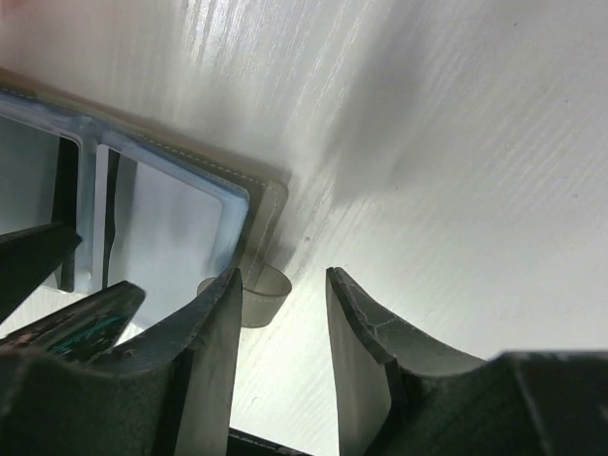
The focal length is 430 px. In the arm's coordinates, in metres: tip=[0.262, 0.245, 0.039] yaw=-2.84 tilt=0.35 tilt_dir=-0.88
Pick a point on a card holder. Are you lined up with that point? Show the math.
Card holder: pixel (22, 160)
Spot straight below the gripper: (294, 225)
Offset right in the image ≈ -0.104 m
Offset up in the image ≈ 0.028 m
Image right, in the arm's axes = (cos(yaw), sin(yaw)) = (cos(-2.84), sin(-2.84)) = (-0.955, -0.297)
Image up, in the arm's axes = (-sin(yaw), cos(yaw)) = (0.297, -0.955)
Move = offset right × image right + offset up × image up = -0.104 × (-0.955, -0.297) + 0.028 × (0.297, -0.955) = (0.108, 0.004) m
Goal = tip + move = (0.262, 0.245) + (0.108, 0.004) = (0.370, 0.249) m
Length of the move = √(0.108² + 0.004²) = 0.108 m
Lined up (within 0.02 m)? 0.108 ≥ 0.02, so no
